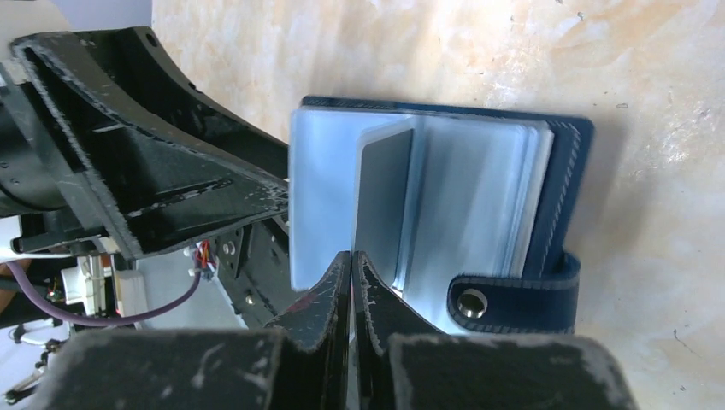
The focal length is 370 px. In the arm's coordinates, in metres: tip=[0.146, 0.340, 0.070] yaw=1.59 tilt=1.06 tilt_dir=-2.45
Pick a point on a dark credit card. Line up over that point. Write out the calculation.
Dark credit card: pixel (383, 201)
Spot straight below the gripper: (422, 243)
Offset right in the image ~ -0.002 m
Offset up in the image ~ 0.022 m
Image right, in the arm's axes = (cos(yaw), sin(yaw)) = (cos(1.59), sin(1.59)) = (-0.019, 1.000)
Image up, in the arm's axes = (-sin(yaw), cos(yaw)) = (-1.000, -0.019)
Move = offset right * image right + offset up * image up = -0.002 * (-0.019, 1.000) + 0.022 * (-1.000, -0.019) = (-0.022, -0.002) m
Target = tip + move = (0.146, 0.340) + (-0.022, -0.002) = (0.124, 0.338) m
Length of the move = sqrt((-0.022)**2 + (-0.002)**2) = 0.022 m
Lined up before the move (within 0.02 m)? 0.022 >= 0.02, so no
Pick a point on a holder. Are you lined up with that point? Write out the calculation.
Holder: pixel (480, 189)
Spot straight below the gripper: (422, 243)
Offset right in the image ~ 0.031 m
Offset up in the image ~ 0.028 m
Image right, in the arm's axes = (cos(yaw), sin(yaw)) = (cos(1.59), sin(1.59)) = (-0.019, 1.000)
Image up, in the arm's axes = (-sin(yaw), cos(yaw)) = (-1.000, -0.019)
Move = offset right * image right + offset up * image up = 0.031 * (-0.019, 1.000) + 0.028 * (-1.000, -0.019) = (-0.029, 0.030) m
Target = tip + move = (0.146, 0.340) + (-0.029, 0.030) = (0.117, 0.370) m
Length of the move = sqrt((-0.029)**2 + 0.030**2) = 0.042 m
Lined up (within 0.02 m)? 0.042 >= 0.02, so no
